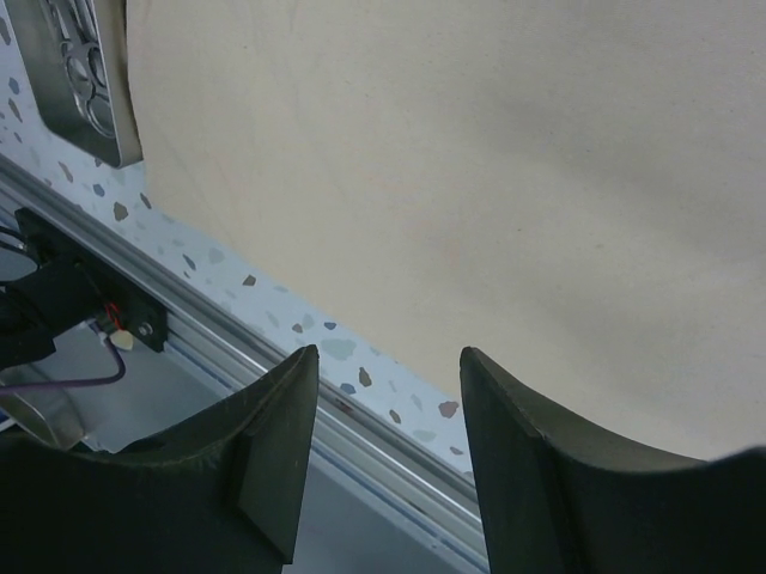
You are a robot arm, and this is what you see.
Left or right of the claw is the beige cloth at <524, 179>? Right
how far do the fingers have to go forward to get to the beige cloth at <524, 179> 0.091 meters
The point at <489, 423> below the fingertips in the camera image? Yes
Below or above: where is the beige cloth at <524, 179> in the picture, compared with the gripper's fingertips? Above
